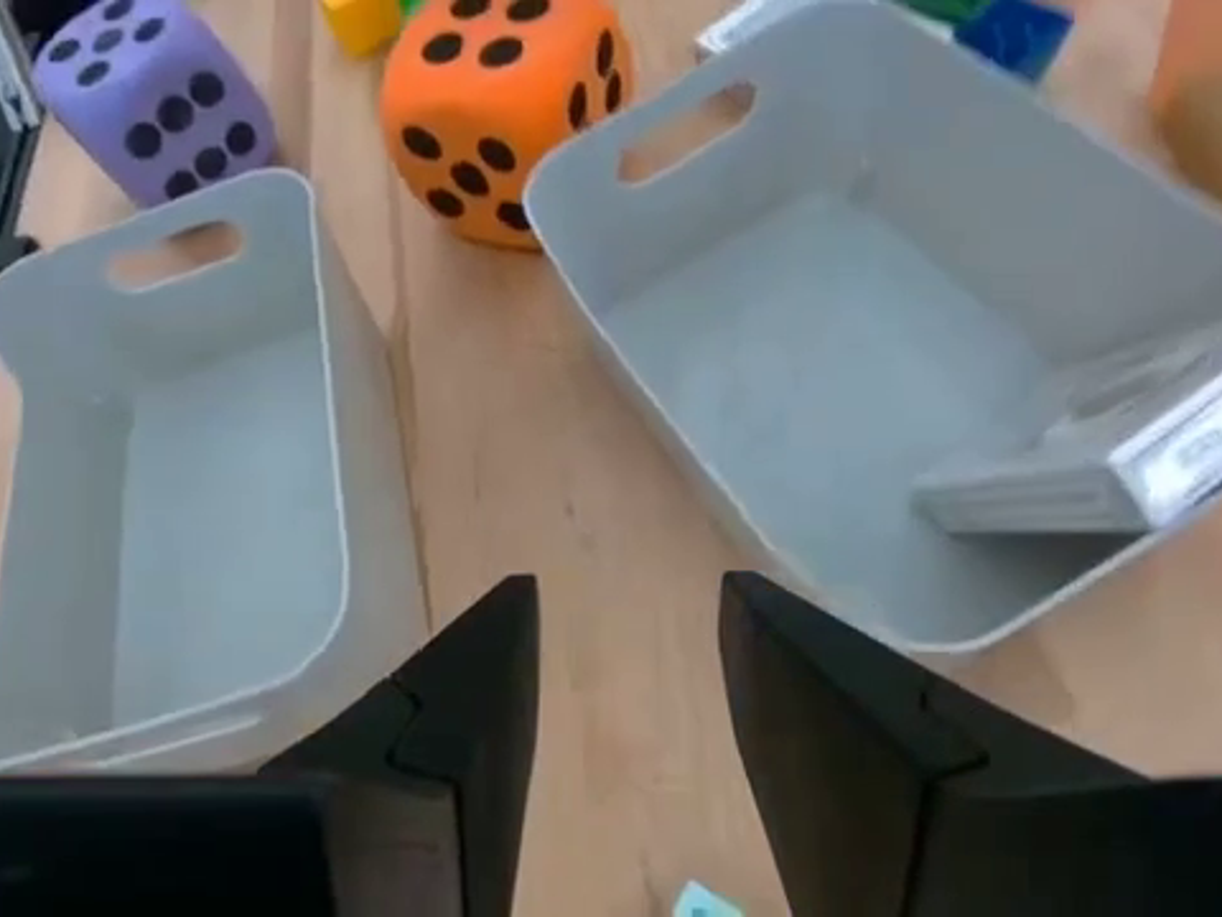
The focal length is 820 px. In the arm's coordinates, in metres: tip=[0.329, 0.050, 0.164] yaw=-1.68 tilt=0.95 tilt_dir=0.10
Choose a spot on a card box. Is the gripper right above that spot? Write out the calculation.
Card box: pixel (1179, 447)
Going straight down, the gripper lands at: (738, 805)
Offset right in the picture: about 0.105 m
Offset up in the picture: about 0.051 m
Picture right, in the arm's axes = (cos(yaw), sin(yaw)) = (cos(-1.68), sin(-1.68)) = (-0.109, -0.994)
Picture up, in the arm's axes = (-sin(yaw), cos(yaw)) = (0.994, -0.109)
Move = offset right * picture right + offset up * picture up = 0.105 * (-0.109, -0.994) + 0.051 * (0.994, -0.109) = (0.039, -0.110) m
New position = tip + move = (0.329, 0.050) + (0.039, -0.110) = (0.368, -0.060) m
Length of the move = sqrt(0.039^2 + (-0.110)^2) = 0.117 m
Lined up (within 0.02 m)? 0.117 >= 0.02, so no
